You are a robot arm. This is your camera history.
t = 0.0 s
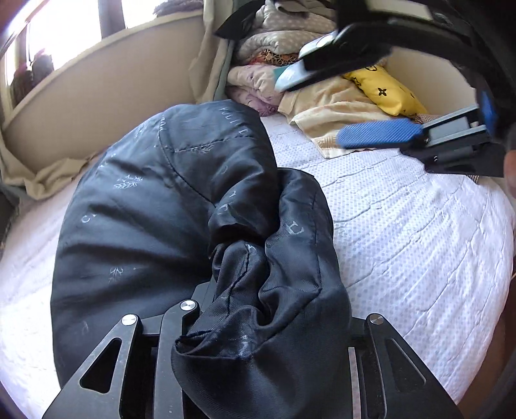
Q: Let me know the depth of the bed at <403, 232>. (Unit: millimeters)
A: about 188 mm
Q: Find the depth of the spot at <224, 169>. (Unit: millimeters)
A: about 128 mm
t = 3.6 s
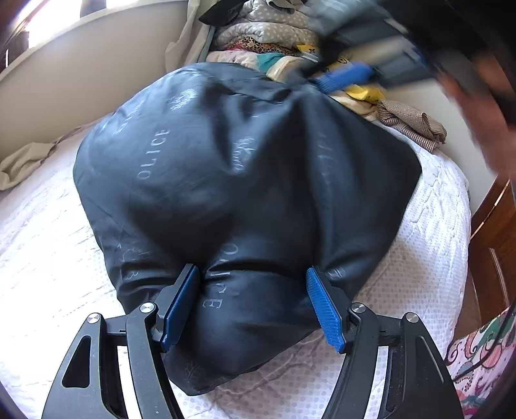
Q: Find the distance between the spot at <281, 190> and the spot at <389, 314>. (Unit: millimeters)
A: about 157 mm
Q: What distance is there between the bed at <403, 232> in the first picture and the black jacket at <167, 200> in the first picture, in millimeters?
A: about 251 mm
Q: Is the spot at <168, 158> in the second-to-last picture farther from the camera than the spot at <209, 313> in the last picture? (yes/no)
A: yes
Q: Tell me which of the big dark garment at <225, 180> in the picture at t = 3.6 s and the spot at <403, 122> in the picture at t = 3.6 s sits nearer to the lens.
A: the big dark garment at <225, 180> in the picture at t = 3.6 s
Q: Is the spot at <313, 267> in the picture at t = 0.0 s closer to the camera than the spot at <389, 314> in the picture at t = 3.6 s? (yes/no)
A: yes
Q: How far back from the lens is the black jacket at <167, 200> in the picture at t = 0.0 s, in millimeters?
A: about 140 mm
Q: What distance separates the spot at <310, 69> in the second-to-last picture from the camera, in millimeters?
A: about 70 mm
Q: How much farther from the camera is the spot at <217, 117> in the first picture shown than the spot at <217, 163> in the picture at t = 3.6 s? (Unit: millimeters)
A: 58 mm
